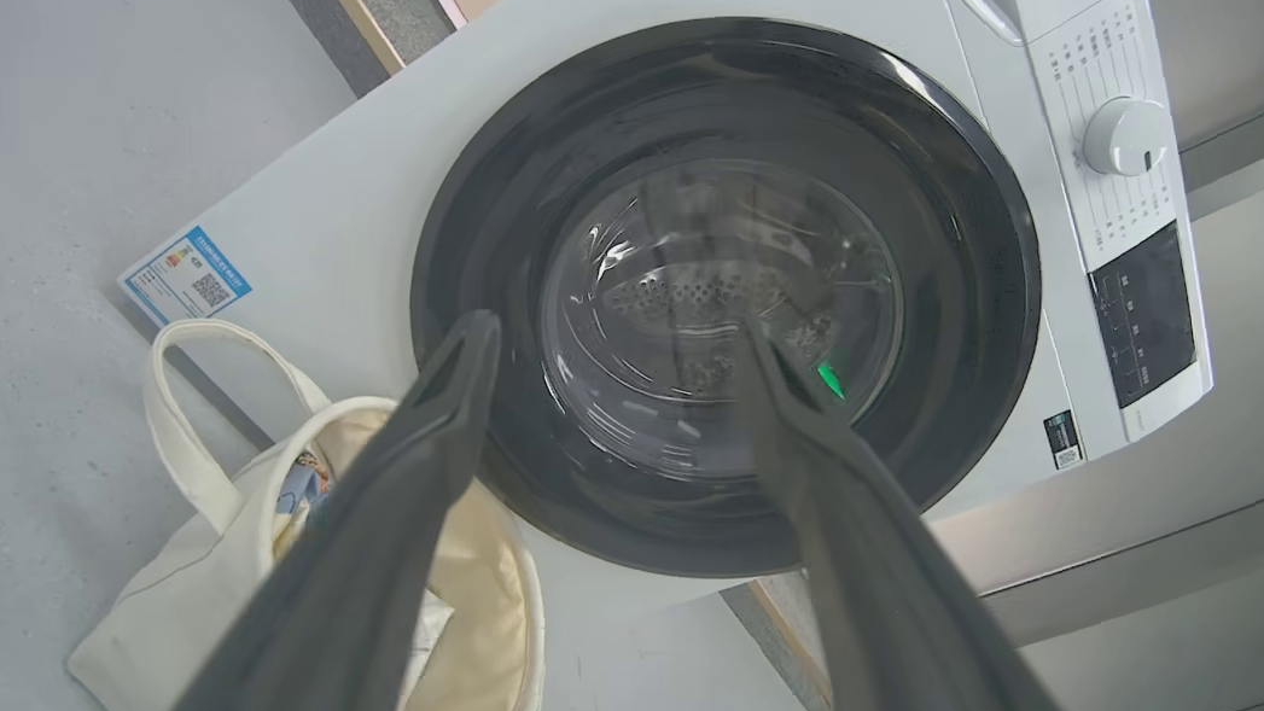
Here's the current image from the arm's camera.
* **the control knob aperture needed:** 2 in
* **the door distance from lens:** 18 in
